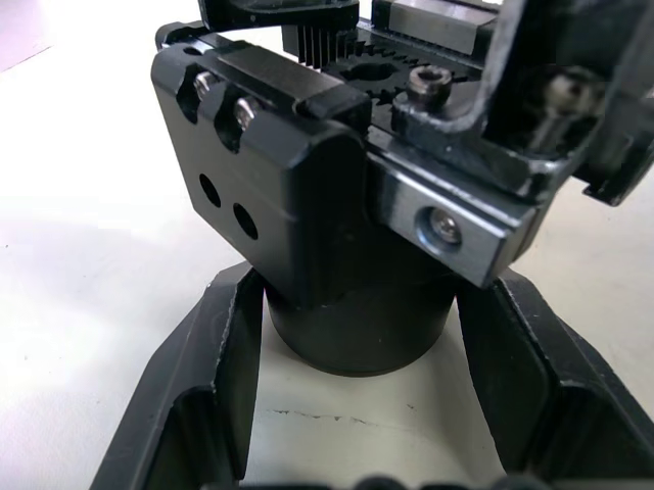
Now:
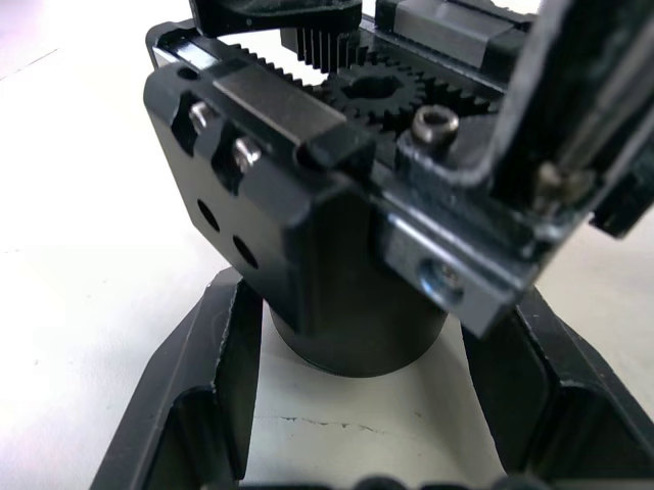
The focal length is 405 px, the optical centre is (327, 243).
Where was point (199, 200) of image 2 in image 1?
[201, 174]
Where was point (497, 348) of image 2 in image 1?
on the gripper
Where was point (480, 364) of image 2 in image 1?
on the gripper
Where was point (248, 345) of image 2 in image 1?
on the gripper
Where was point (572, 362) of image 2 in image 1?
on the gripper
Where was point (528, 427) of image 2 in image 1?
on the gripper
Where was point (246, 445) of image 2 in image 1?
on the gripper
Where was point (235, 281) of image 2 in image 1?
on the gripper
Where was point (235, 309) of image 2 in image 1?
on the gripper
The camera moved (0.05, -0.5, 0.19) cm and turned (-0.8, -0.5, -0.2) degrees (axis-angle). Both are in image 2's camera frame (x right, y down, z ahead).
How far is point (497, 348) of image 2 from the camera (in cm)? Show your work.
Match in image 1: it moves with the camera, so can't triangulate
Estimated depth ≈ 7.2 cm
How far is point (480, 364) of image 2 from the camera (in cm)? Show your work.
Match in image 1: it moves with the camera, so can't triangulate
Estimated depth ≈ 7.6 cm
